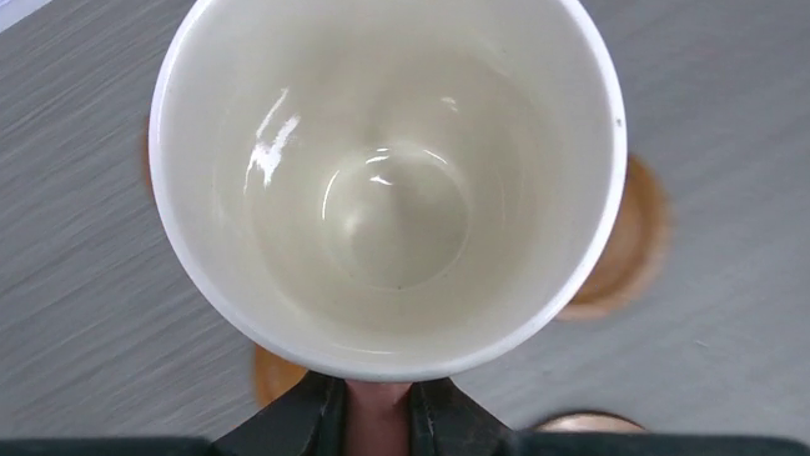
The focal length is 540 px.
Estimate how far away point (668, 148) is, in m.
0.32
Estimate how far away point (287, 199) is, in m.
0.13
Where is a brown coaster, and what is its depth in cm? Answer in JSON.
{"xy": [625, 269], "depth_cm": 31.2}
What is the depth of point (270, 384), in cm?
34.1
